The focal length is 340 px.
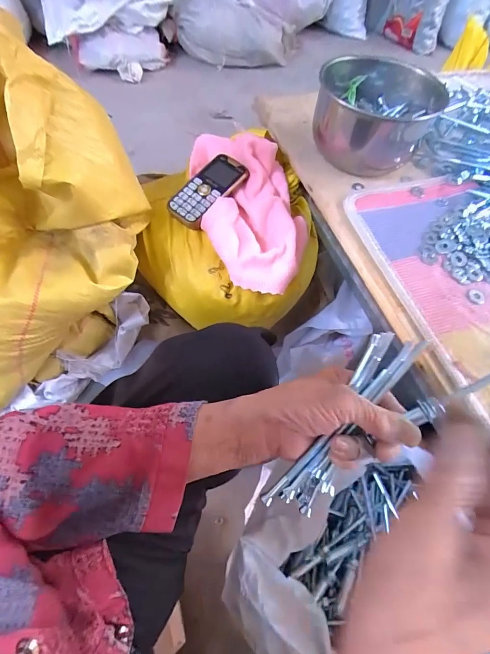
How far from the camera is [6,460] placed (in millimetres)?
246

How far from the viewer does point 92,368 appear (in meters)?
0.514

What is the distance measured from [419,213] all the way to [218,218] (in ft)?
0.884

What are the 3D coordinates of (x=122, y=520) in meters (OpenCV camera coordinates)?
(-0.096, 0.152, 0.265)

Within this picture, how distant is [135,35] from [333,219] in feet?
4.762

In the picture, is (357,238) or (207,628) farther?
(207,628)

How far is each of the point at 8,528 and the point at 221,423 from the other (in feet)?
0.560

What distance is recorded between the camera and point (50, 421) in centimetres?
28.6

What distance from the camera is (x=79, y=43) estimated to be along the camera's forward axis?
128.3 cm

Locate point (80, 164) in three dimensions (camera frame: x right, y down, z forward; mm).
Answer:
(-182, -181, 373)

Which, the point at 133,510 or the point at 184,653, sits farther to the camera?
the point at 184,653

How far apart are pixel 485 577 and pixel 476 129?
0.693 meters

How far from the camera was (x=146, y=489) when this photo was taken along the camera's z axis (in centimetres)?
26.5

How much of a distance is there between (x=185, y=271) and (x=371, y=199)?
0.270 metres

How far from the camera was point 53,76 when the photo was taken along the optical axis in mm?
343

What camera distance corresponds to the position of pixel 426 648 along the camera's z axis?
0.133 m

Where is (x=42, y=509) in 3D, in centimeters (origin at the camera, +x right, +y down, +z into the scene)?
(-15.7, 14.0, 25.9)

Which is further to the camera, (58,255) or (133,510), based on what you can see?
(58,255)

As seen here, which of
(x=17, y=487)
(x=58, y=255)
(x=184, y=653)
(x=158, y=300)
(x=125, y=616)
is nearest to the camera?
(x=17, y=487)

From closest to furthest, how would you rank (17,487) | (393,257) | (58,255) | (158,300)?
1. (17,487)
2. (393,257)
3. (58,255)
4. (158,300)

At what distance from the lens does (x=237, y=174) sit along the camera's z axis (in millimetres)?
495

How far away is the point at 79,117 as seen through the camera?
372mm

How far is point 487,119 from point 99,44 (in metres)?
1.471
